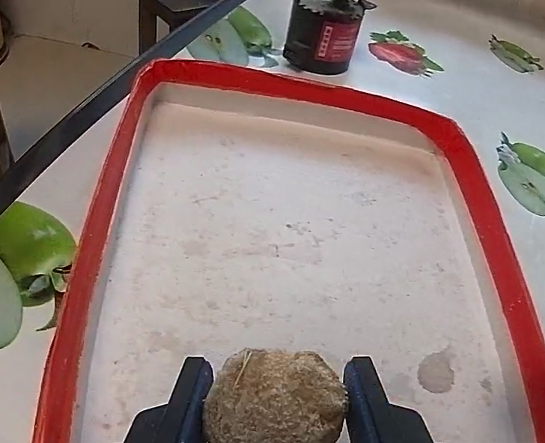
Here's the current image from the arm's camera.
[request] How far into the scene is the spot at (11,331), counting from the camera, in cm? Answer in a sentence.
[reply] The spot at (11,331) appears at a camera distance of 17.2 centimetres.
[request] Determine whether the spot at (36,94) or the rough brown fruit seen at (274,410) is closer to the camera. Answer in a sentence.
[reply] Between the spot at (36,94) and the rough brown fruit seen at (274,410), the one more in the foreground is the rough brown fruit seen at (274,410).
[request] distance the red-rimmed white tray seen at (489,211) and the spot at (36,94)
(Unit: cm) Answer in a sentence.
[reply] distance from the red-rimmed white tray seen at (489,211) to the spot at (36,94) is roughly 167.5 centimetres
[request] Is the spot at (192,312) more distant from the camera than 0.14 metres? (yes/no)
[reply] Yes.
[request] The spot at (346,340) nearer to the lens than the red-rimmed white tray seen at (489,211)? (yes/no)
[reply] Yes.
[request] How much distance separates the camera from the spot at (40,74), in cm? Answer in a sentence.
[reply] The distance from the camera to the spot at (40,74) is 158.8 centimetres.
